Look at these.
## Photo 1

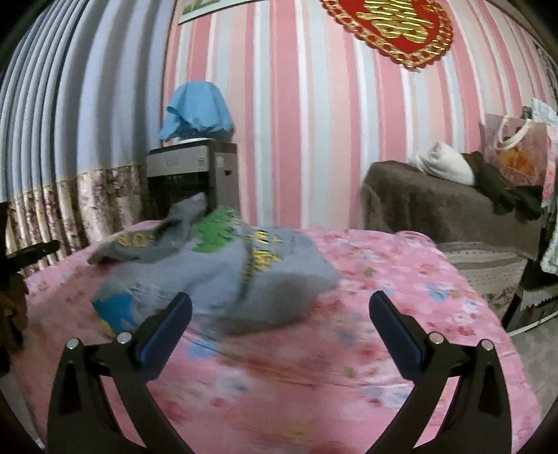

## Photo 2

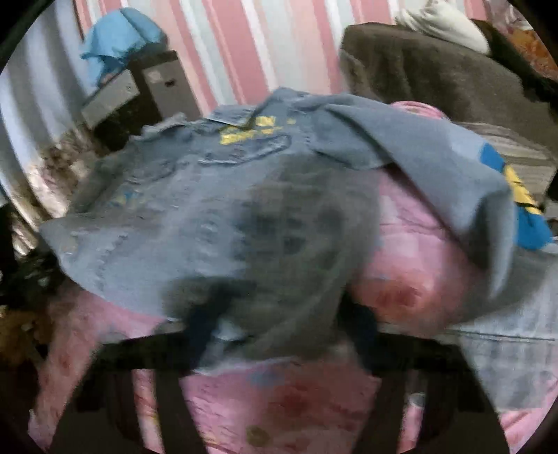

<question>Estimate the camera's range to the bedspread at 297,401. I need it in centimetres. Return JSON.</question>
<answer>{"answer_cm": 8.9}</answer>
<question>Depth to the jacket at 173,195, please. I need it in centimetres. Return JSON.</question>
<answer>{"answer_cm": 24.6}</answer>
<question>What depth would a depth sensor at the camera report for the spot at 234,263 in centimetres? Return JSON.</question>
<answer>{"answer_cm": 15.5}</answer>
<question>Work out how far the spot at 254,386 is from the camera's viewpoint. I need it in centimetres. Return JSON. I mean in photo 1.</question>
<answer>{"answer_cm": 16.8}</answer>
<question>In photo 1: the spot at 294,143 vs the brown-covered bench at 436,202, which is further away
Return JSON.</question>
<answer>{"answer": "spot at 294,143"}</answer>
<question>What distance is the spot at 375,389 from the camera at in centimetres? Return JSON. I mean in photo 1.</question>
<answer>{"answer_cm": 14.8}</answer>
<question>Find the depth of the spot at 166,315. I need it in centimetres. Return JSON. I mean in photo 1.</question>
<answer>{"answer_cm": 7.9}</answer>
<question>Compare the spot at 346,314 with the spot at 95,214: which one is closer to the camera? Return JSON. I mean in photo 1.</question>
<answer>{"answer": "spot at 346,314"}</answer>
